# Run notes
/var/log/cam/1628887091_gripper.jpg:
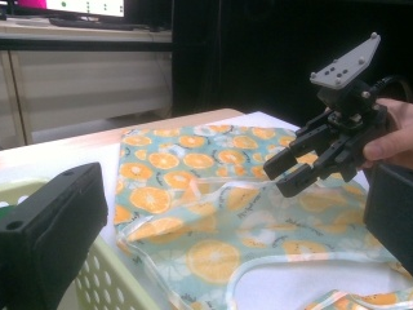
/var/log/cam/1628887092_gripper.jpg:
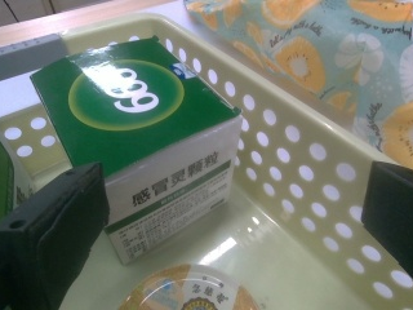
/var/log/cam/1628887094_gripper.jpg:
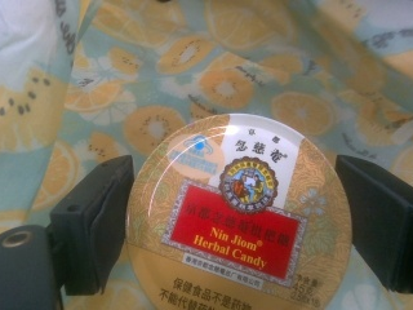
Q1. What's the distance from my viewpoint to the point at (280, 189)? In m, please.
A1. It's about 0.072 metres away.

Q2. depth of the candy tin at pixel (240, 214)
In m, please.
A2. About 0.071 metres.

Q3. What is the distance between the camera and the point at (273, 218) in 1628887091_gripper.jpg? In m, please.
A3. Close to 0.342 metres.

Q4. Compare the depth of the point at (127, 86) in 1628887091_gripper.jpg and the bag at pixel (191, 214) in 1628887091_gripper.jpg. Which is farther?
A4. The point at (127, 86) in 1628887091_gripper.jpg is deeper.

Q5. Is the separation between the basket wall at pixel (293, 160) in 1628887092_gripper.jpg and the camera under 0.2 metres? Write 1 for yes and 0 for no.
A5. 1

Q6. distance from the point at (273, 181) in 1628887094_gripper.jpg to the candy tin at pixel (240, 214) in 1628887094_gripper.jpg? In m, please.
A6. Close to 0.012 metres.

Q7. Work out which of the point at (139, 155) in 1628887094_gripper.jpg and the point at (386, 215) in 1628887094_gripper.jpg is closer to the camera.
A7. The point at (386, 215) in 1628887094_gripper.jpg, it seems.

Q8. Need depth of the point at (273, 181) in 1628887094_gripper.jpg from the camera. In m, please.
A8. 0.073 metres or so.

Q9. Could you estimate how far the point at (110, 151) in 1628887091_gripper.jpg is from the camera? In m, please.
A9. 0.447 metres.

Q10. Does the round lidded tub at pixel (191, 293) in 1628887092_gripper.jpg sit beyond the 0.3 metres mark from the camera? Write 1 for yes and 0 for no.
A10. 0

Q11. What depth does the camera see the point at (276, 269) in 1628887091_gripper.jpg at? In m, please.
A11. 0.276 metres or so.

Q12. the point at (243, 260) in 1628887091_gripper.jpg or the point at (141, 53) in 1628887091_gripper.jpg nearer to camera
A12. Pretty sure it's the point at (243, 260) in 1628887091_gripper.jpg.

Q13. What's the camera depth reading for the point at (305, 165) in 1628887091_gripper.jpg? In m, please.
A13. It's roughly 0.297 metres from the lens.

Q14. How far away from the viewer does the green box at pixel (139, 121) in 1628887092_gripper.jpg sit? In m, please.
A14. I'd estimate 0.123 metres.

